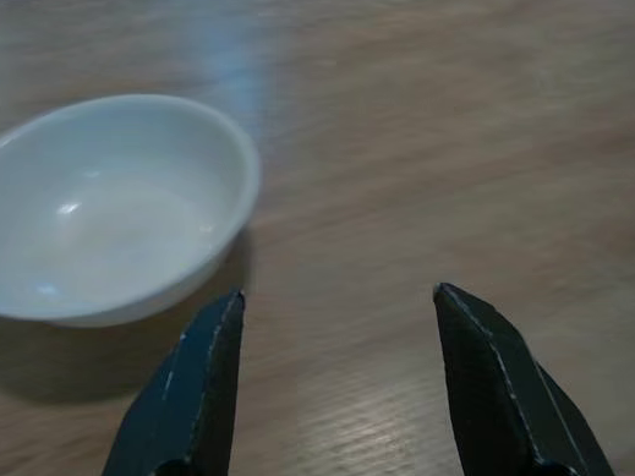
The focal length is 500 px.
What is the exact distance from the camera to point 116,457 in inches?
2.51

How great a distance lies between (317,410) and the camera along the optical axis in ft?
0.66

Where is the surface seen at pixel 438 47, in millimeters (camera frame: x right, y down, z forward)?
(98, -155, 410)

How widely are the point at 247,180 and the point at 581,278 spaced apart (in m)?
0.17

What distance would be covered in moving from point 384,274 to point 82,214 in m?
0.16

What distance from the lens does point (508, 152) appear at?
1.029ft

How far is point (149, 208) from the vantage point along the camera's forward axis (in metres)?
0.27

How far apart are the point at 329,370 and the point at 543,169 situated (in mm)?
184

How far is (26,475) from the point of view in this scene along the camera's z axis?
181 mm

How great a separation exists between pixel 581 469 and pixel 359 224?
212 millimetres

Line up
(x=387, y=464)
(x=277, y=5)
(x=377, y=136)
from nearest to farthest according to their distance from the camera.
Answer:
(x=387, y=464) → (x=377, y=136) → (x=277, y=5)

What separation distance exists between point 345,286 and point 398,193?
75 millimetres

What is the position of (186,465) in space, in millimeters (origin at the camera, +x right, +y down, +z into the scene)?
(-17, 29, 63)

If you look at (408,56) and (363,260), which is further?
(408,56)

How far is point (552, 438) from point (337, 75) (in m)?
0.35

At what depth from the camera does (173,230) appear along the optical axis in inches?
10.27

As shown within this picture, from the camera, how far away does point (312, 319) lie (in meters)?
0.23

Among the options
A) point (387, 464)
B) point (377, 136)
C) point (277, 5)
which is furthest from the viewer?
point (277, 5)

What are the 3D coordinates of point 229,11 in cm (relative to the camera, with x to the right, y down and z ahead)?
(-8.3, -21.3, 46.9)

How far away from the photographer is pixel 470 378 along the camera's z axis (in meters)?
0.09

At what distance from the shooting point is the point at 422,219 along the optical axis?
0.28m

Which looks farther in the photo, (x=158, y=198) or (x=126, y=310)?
(x=158, y=198)

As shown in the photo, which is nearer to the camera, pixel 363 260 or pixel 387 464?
pixel 387 464
